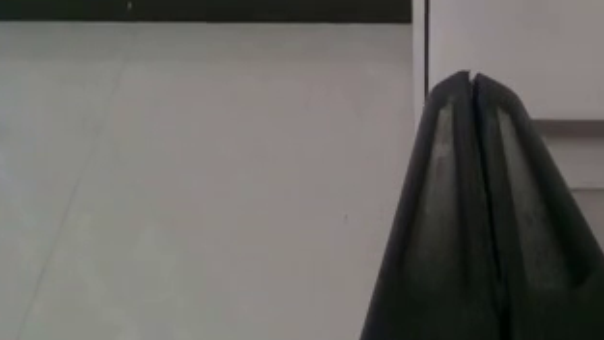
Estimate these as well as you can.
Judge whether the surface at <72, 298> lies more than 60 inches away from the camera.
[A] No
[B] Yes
[A]

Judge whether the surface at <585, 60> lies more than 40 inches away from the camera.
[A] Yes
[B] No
[B]

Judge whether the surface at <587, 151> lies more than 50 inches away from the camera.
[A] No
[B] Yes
[A]

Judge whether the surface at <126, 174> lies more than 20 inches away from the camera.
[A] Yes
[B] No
[A]

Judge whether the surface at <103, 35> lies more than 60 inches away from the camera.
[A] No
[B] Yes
[A]

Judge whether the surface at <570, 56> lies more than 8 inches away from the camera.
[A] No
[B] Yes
[B]

